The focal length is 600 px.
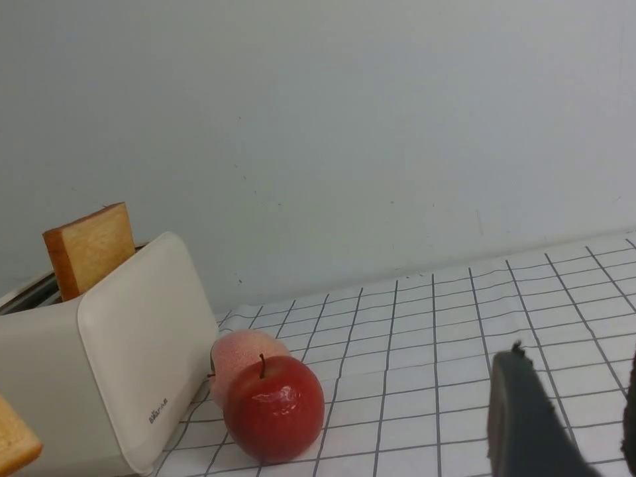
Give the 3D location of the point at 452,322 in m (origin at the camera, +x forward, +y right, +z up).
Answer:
(0.634, 0.143, -0.090)

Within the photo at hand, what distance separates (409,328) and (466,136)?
249 mm

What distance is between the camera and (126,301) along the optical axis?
0.51 meters

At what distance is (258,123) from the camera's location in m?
0.76

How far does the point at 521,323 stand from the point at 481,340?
46mm

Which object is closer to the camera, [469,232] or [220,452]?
[220,452]

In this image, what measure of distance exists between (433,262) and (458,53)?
264 mm

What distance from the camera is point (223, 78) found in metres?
0.75

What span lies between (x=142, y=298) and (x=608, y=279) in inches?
18.51

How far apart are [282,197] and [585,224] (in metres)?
0.39

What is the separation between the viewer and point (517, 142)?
721 millimetres

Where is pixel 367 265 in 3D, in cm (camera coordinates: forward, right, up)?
(80.7, 6.7, -3.7)

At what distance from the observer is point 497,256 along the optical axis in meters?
0.77

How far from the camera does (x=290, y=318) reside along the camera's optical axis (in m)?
0.78

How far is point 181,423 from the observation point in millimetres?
573

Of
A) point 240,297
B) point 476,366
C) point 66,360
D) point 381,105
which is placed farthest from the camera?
point 240,297

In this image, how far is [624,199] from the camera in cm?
72.3

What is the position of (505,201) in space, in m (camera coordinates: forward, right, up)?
(0.748, 0.236, 0.047)

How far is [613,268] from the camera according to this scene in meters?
0.65

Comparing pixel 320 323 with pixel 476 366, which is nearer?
pixel 476 366

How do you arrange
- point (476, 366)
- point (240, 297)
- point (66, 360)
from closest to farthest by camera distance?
point (66, 360), point (476, 366), point (240, 297)

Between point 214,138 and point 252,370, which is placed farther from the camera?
point 214,138

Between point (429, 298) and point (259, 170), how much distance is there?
273 mm
